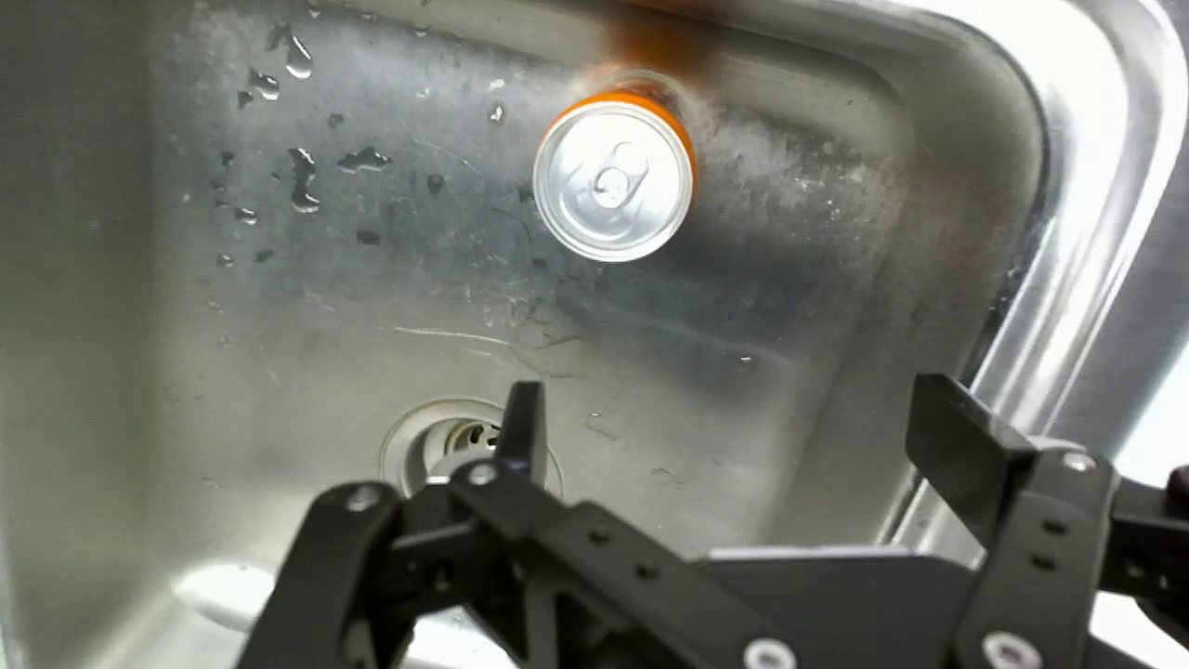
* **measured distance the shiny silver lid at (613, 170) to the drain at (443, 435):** 24 centimeters
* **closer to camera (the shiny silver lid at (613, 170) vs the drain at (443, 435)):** the shiny silver lid
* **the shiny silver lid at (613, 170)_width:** 5 centimeters
